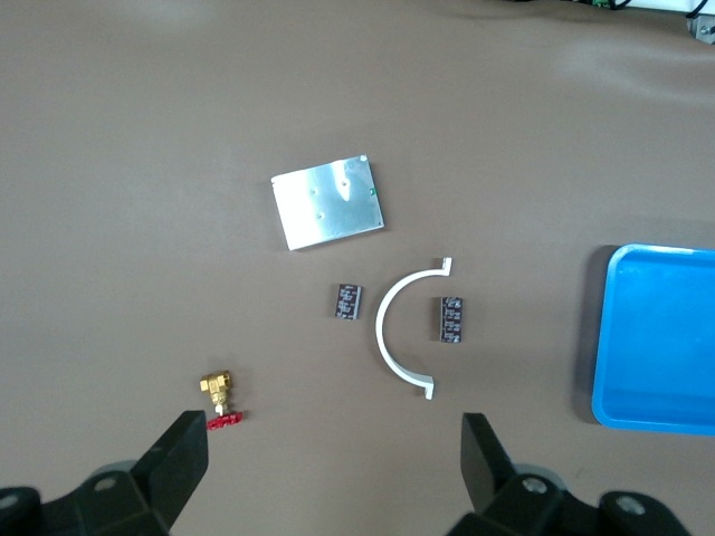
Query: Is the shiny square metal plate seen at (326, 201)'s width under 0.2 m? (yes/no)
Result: Yes
